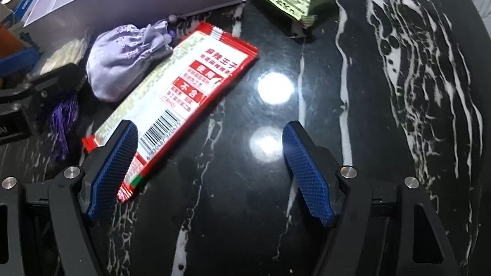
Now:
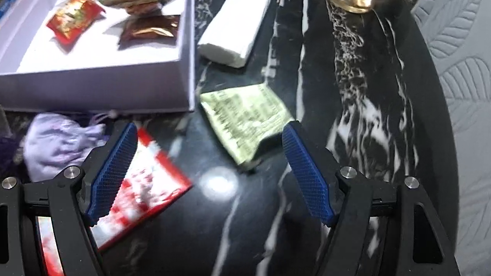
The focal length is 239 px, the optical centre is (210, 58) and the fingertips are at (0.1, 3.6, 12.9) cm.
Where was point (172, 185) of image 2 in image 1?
[241, 56]
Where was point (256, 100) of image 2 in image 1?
out of view
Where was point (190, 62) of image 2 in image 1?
out of view
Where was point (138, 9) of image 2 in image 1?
out of view
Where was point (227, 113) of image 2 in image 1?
out of view
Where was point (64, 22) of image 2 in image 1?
out of view
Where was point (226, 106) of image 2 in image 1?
out of view
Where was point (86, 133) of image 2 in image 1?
[152, 28]
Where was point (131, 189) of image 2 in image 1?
[202, 67]
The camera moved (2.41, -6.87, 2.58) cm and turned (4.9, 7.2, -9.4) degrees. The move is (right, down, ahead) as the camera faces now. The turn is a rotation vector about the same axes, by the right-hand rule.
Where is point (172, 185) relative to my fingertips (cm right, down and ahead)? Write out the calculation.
In image 1: (241, 56)
Lens distortion: too large to triangulate
Depth ≈ 13.9 cm
Right of the camera ≈ -2.5 cm
Down from the camera ≈ 8.3 cm
From the fingertips = (right, down, depth) − fingertips = (-2.5, 8.3, 13.9) − (0.1, 3.6, 12.9) = (-2.6, 4.7, 1.0) cm
Is that point where the fingertips would close? no
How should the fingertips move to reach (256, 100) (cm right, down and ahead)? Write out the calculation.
In image 1: out of view, so can't triangulate
Depth ≈ 15.7 cm
Right of the camera ≈ 3.1 cm
Down from the camera ≈ 2.9 cm
From the fingertips = (right, down, depth) − fingertips = (3.1, 2.9, 15.7) − (0.1, 3.6, 12.9) = (3.0, -0.7, 2.8) cm
Is that point where the fingertips would close? no
